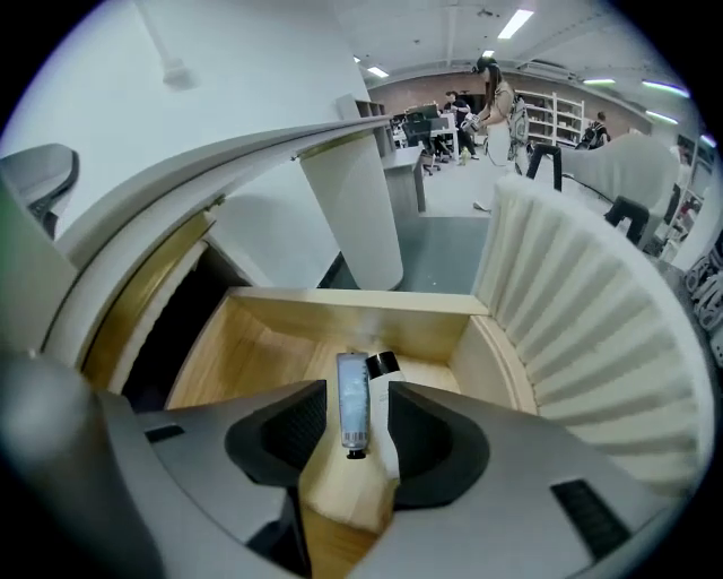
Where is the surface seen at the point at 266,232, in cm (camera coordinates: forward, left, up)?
(67.4, 40.6, 28.5)

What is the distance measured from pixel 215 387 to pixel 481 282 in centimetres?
31.3

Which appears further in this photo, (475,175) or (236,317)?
(475,175)

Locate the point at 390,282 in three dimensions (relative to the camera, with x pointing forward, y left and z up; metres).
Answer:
(0.871, -0.163, 0.078)

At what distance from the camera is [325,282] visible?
1.076 m

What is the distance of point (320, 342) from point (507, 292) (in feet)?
0.710

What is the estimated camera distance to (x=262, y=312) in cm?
20.6

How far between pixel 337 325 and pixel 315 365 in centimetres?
8.8

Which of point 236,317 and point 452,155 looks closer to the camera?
point 236,317

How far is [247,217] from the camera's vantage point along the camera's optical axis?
58.3 cm

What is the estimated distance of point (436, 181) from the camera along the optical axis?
2.328 metres

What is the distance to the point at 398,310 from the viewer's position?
0.117 m

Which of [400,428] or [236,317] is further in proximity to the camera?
[236,317]

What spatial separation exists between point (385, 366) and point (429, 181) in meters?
3.182

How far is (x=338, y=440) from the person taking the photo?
153 mm

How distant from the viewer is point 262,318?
0.228 meters

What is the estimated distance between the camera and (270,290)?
172 mm

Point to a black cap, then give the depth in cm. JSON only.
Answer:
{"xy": [382, 365], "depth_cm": 16.5}
